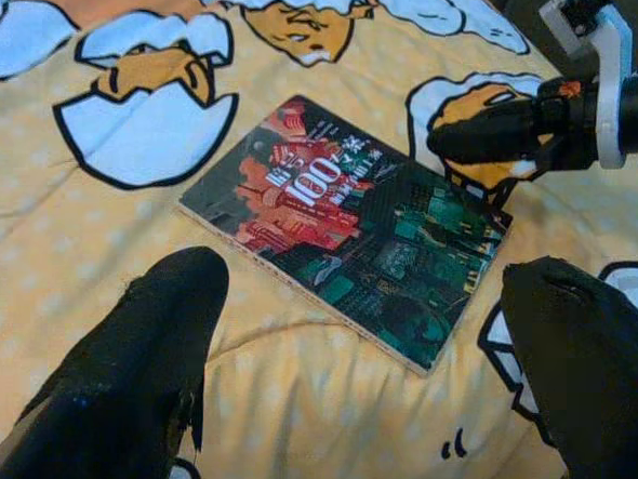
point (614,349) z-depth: 66 mm
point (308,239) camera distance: 303 mm
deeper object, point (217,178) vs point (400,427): Point (217,178)
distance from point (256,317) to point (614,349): 218 mm
